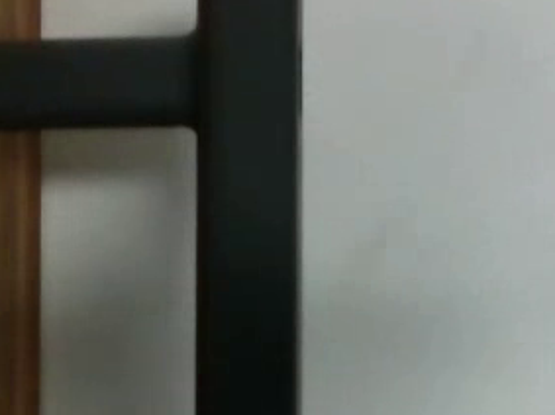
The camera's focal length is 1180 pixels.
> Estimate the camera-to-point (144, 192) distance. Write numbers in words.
twenty-four centimetres
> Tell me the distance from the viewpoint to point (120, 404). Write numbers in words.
twenty-three centimetres
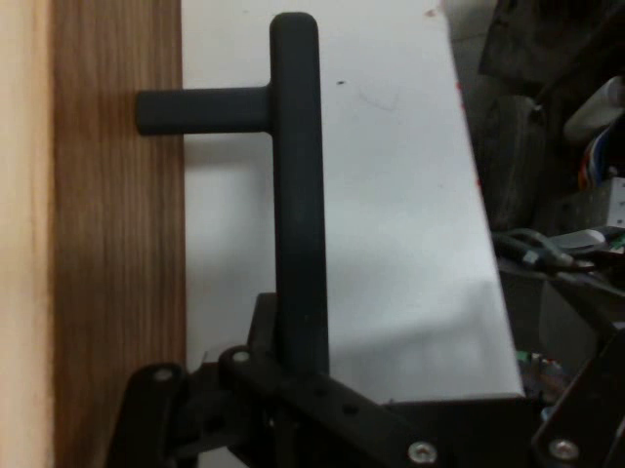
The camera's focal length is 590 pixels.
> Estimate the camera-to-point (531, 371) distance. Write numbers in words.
fifty-nine centimetres
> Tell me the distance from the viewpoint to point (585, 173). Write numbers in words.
fifty-five centimetres
